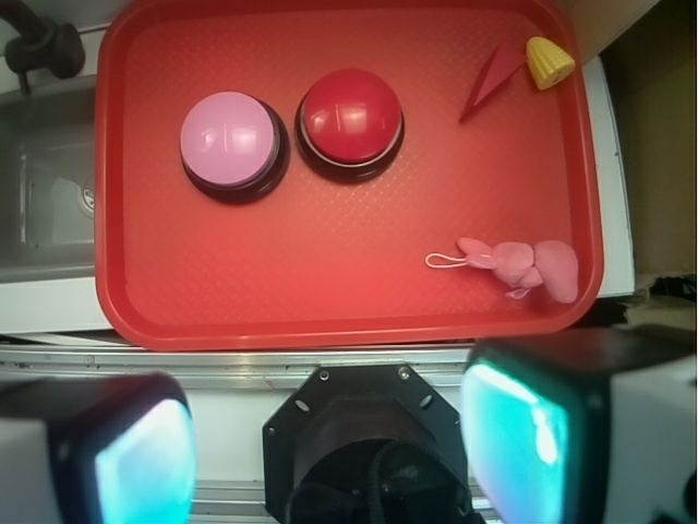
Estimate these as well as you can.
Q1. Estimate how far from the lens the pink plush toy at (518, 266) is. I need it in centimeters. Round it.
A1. about 28 cm

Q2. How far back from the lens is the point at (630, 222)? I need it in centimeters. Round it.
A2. about 31 cm

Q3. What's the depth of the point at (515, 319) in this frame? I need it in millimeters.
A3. about 294 mm

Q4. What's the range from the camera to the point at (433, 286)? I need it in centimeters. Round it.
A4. about 30 cm

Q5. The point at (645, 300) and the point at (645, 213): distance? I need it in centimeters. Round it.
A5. about 8 cm

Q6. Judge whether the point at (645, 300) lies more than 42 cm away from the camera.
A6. nope

